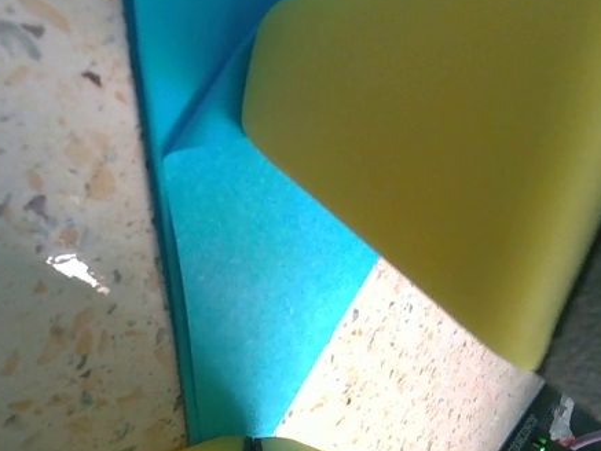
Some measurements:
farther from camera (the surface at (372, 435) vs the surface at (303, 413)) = the surface at (372, 435)
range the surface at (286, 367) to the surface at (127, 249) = 1.8 inches
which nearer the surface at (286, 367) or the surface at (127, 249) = the surface at (127, 249)
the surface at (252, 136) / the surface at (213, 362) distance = 1.4 inches
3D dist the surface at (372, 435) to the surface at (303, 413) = 1.9 inches
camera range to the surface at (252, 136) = 2.6 inches
